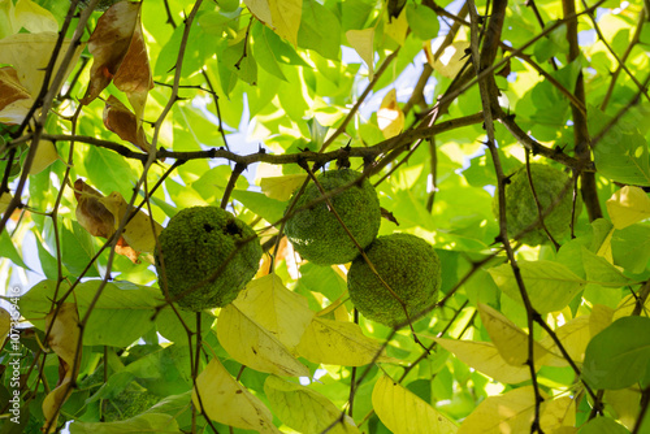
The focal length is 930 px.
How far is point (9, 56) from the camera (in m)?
0.939
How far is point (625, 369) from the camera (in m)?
0.769
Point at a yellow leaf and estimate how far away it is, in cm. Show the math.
Position in the image: (265, 326)
Edges: (256, 280), (274, 373)
Apparent size = √((274 − 256)² + (373 − 280)²) = 95 px
Real size ≈ 9.6 cm
Distance = focal length × real size / apparent size = 930 × 9.6 / 95 = 94.0 cm
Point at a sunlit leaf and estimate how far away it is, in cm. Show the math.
Position in the image: (540, 283)
Edges: (490, 274), (579, 290)
Apparent size = √((579 − 490)² + (290 − 274)²) = 90 px
Real size ≈ 8.4 cm
Distance = focal length × real size / apparent size = 930 × 8.4 / 90 = 86.8 cm
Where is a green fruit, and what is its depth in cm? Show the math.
Position in the image: (207, 257)
Edges: (182, 307), (228, 212)
Apparent size = √((228 − 182)² + (307 − 212)²) = 106 px
Real size ≈ 10.4 cm
Distance = focal length × real size / apparent size = 930 × 10.4 / 106 = 91.2 cm
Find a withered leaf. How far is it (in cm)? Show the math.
Position in the image: (92, 211)
Edges: (76, 181), (107, 237)
Apparent size = √((107 − 76)² + (237 − 181)²) = 64 px
Real size ≈ 7.1 cm
Distance = focal length × real size / apparent size = 930 × 7.1 / 64 = 103.2 cm
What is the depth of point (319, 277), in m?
1.232
